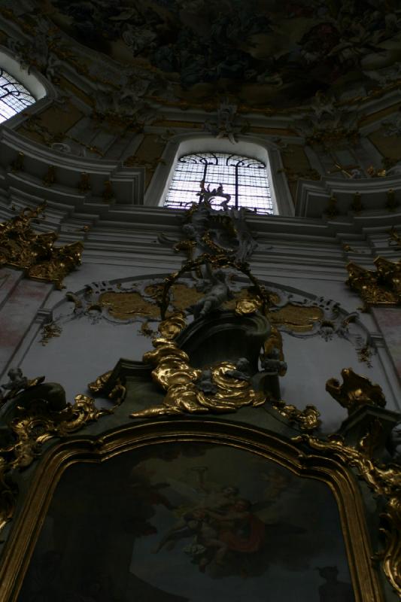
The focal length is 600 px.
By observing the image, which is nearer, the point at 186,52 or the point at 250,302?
the point at 250,302

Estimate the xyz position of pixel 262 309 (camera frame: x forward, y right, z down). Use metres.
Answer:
(6.64, 0.69, 0.10)

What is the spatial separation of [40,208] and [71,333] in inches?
130

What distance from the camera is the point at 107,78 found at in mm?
17078

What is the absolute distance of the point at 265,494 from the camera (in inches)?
181

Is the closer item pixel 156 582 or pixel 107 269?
pixel 156 582

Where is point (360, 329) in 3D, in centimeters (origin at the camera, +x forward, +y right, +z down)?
(787, 211, 37)

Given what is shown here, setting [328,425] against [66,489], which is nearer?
[66,489]

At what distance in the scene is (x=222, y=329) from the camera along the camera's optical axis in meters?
6.03

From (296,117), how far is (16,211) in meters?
9.97

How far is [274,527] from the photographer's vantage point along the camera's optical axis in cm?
433

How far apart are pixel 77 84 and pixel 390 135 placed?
829 cm

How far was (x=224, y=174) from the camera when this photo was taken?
14242 mm

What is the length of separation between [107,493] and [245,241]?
593 cm

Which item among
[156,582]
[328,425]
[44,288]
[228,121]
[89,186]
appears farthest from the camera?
[228,121]

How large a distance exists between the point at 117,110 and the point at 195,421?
40.7 ft

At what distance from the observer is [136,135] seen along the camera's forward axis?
1527 cm

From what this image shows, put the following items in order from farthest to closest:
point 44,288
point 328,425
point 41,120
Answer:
point 41,120
point 44,288
point 328,425

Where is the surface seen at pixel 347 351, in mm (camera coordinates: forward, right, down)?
(7430, 1826, 632)

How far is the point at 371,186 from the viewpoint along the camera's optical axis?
1072 centimetres

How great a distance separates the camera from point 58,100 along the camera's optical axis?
47.8ft

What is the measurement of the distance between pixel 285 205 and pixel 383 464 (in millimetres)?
7932

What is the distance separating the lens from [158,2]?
18.4m
